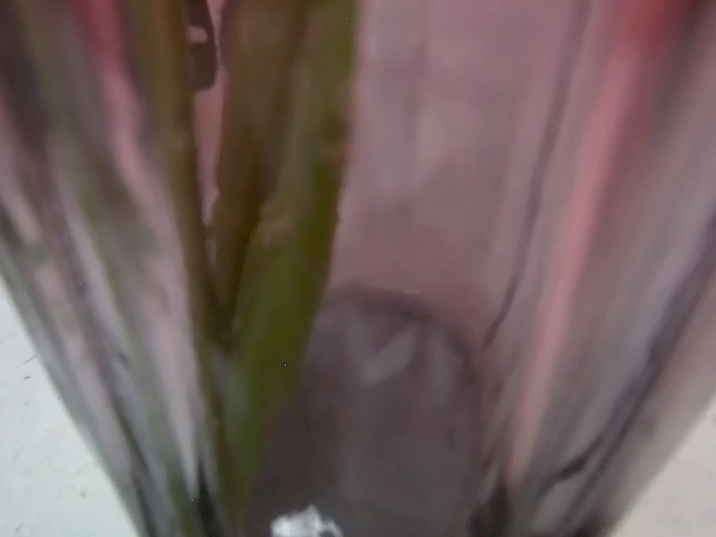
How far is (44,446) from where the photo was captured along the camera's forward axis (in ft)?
0.369

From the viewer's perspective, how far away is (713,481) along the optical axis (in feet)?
0.369

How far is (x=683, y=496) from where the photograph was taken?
0.360ft

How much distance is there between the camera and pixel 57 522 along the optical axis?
101 millimetres
